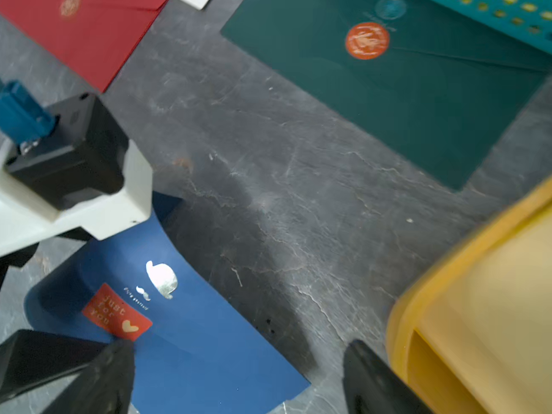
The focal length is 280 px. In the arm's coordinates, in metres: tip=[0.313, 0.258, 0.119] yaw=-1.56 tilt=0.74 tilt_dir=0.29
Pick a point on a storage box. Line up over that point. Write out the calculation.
Storage box: pixel (410, 305)
Spot straight below the gripper: (277, 309)
Error right in the picture ≈ 0.067 m
Error up in the picture ≈ 0.012 m
Picture right, in the arm's axes = (cos(yaw), sin(yaw)) = (cos(-1.56), sin(-1.56)) = (0.011, -1.000)
Picture up, in the arm's axes = (-sin(yaw), cos(yaw)) = (1.000, 0.011)
Move = error right × picture right + error up × picture up = 0.067 × (0.011, -1.000) + 0.012 × (1.000, 0.011) = (0.013, -0.067) m
Goal = tip + move = (0.313, 0.258) + (0.013, -0.067) = (0.326, 0.191) m
Length of the move = √(0.013² + (-0.067)²) = 0.068 m
Already lined up (within 0.02 m)? 0.068 ≥ 0.02, so no
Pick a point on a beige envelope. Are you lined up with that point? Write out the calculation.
Beige envelope: pixel (542, 291)
Spot straight below the gripper: (277, 309)
Error right in the picture ≈ 0.152 m
Error up in the picture ≈ 0.016 m
Picture right, in the arm's axes = (cos(yaw), sin(yaw)) = (cos(-1.56), sin(-1.56)) = (0.011, -1.000)
Picture up, in the arm's axes = (-sin(yaw), cos(yaw)) = (1.000, 0.011)
Move = error right × picture right + error up × picture up = 0.152 × (0.011, -1.000) + 0.016 × (1.000, 0.011) = (0.018, -0.152) m
Goal = tip + move = (0.313, 0.258) + (0.018, -0.152) = (0.331, 0.106) m
Length of the move = √(0.018² + (-0.152)²) = 0.153 m
Lined up (within 0.02 m)? 0.153 ≥ 0.02, so no
